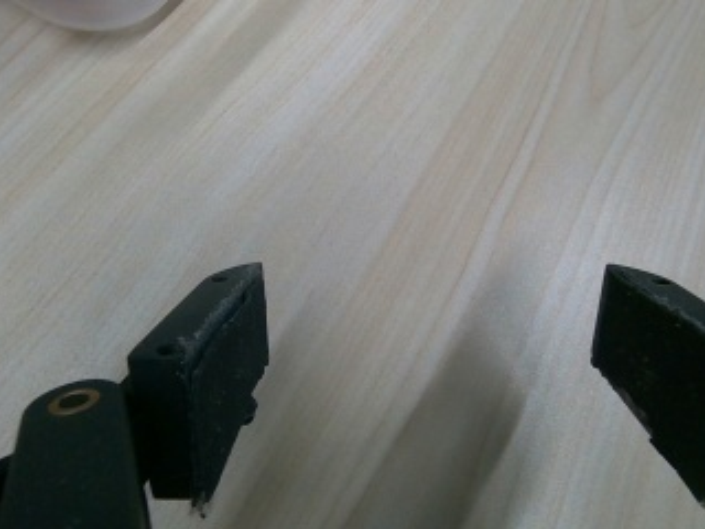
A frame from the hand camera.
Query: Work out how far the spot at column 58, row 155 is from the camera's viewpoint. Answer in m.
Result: 0.132 meters
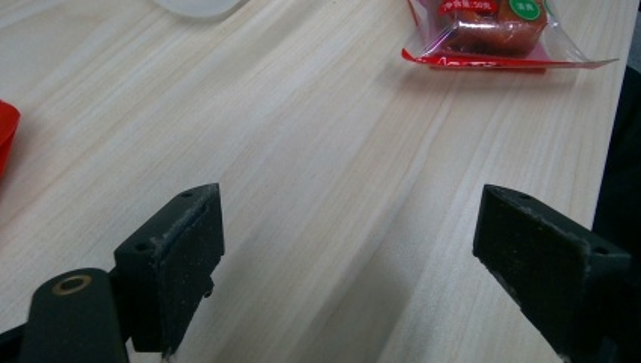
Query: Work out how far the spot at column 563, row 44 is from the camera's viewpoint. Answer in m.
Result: 0.185 meters
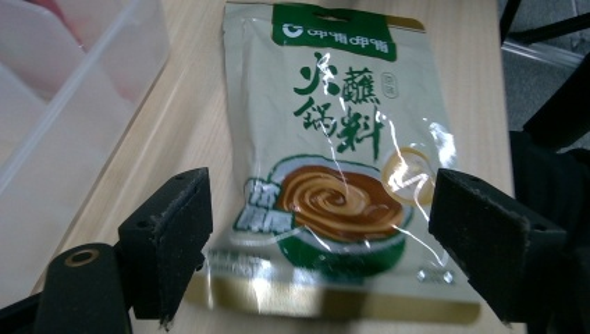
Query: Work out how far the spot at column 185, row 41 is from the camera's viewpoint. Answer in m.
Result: 0.172 meters
